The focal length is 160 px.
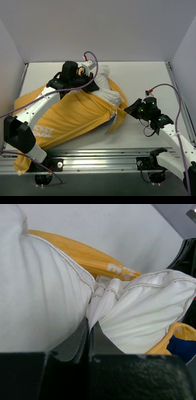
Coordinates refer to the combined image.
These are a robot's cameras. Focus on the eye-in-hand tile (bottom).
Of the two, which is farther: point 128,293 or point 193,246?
point 193,246

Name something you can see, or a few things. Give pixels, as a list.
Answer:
- pillow [24, 285]

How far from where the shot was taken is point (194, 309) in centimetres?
53.4

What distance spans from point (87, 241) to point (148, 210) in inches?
11.22

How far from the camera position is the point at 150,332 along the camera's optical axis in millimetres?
163

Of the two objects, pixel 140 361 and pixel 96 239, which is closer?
pixel 140 361

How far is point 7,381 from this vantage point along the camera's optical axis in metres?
0.03

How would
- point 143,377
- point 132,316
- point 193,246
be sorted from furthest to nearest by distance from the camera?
point 193,246
point 132,316
point 143,377

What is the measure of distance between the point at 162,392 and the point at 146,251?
54.5 centimetres

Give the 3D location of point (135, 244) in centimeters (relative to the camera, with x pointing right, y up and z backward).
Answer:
(11.8, 18.3, -50.9)

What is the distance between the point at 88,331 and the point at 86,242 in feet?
1.25

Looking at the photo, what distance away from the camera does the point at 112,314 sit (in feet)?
0.50

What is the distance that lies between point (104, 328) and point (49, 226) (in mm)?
364

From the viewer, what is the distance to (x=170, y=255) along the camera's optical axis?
560mm

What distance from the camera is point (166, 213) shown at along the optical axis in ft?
1.97

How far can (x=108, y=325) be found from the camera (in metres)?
0.15

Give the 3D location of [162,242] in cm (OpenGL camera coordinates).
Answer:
(22.4, 20.8, -55.8)

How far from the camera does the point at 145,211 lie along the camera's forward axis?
1.829 ft
